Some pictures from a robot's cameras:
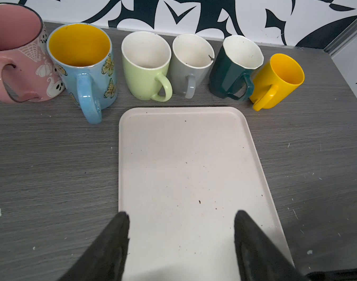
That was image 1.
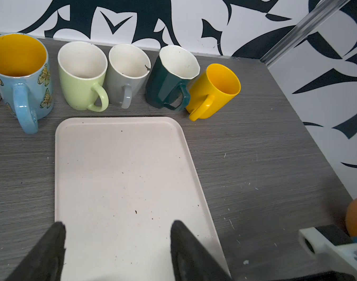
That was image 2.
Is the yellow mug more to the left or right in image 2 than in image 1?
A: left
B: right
A: left
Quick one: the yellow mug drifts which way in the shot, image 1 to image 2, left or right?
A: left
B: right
A: left
